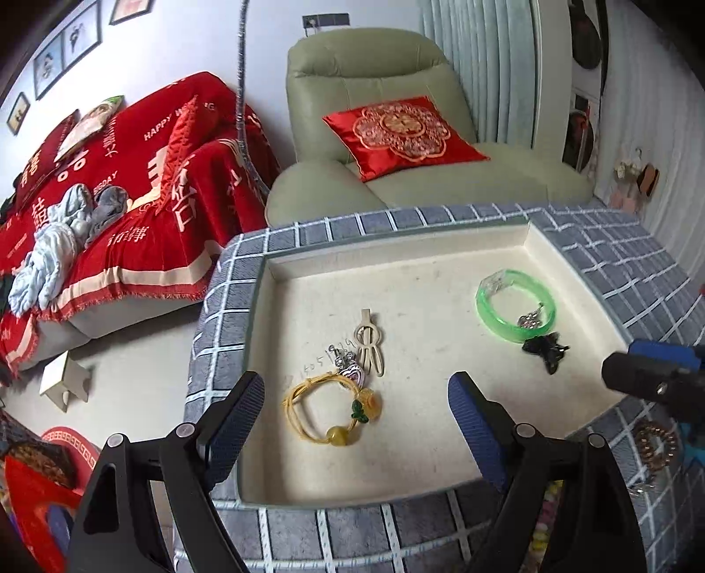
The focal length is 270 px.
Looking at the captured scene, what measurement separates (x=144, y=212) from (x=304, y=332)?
3.198 feet

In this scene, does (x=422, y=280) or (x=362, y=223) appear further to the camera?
(x=362, y=223)

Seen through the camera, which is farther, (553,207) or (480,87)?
(480,87)

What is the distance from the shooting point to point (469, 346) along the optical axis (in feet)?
0.631

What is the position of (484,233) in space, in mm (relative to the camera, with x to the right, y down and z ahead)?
(134, -71, 256)

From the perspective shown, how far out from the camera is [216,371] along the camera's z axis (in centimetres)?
19.6

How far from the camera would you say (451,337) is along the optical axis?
20.0 centimetres

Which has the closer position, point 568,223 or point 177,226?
point 568,223

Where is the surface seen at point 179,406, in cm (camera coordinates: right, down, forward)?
(-62.1, 36.9, 75.7)

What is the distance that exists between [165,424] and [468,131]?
5.535 ft

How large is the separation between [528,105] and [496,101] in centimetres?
14.6

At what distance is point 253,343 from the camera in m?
0.186

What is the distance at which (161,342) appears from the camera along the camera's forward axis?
935 millimetres

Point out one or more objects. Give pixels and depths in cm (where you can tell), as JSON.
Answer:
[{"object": "tray", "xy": [397, 254], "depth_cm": 26.2}, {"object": "green armchair", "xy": [375, 75], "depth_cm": 82.4}, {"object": "yellow bracelet", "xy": [333, 408]}, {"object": "cream clip", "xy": [370, 344], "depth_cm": 19.8}]

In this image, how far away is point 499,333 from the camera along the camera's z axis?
0.195m

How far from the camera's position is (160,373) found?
0.839m

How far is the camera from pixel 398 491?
0.130m

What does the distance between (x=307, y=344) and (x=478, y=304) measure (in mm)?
144
